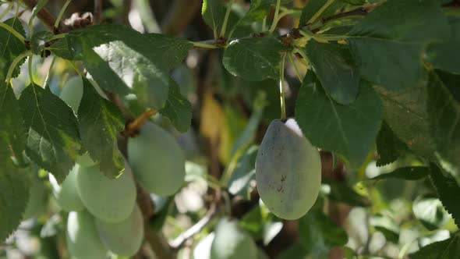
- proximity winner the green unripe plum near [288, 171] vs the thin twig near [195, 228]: The green unripe plum
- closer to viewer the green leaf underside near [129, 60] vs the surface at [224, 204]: The green leaf underside near [129, 60]
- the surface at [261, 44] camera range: 45.5 centimetres
